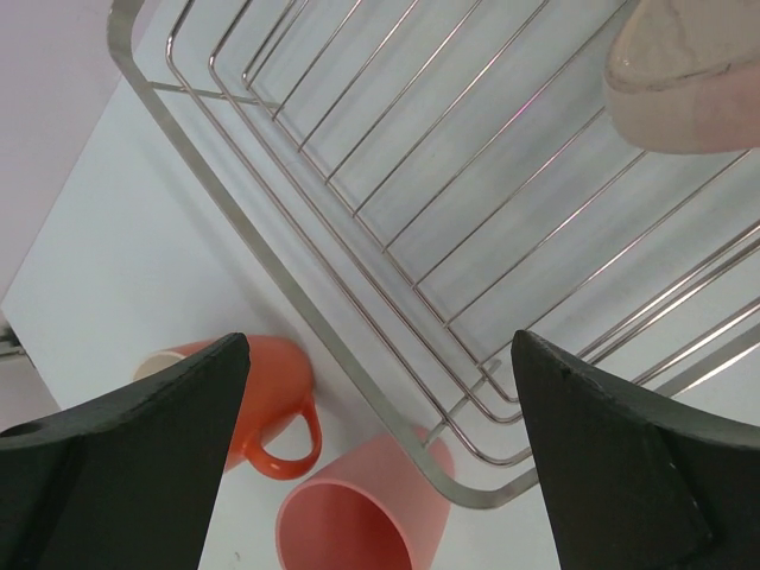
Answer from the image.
The fingertips would come level with the orange cup at column 278, row 394 after a forward move of 5.4cm.
The horizontal offset in the image from the tool tip to the orange cup at column 278, row 394 is 6.5cm left.
